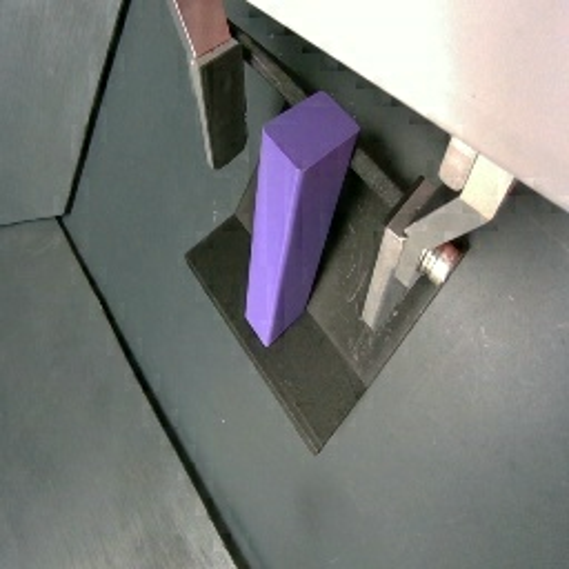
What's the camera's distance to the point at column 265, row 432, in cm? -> Somewhere near 24.2 centimetres.
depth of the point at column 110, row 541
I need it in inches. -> Maybe 10.1 inches.
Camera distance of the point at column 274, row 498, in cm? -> Its depth is about 24.3 centimetres.
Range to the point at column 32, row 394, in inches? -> It's about 11.6 inches away.
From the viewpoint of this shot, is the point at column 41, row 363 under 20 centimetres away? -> No.
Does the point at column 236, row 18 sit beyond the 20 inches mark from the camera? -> No.
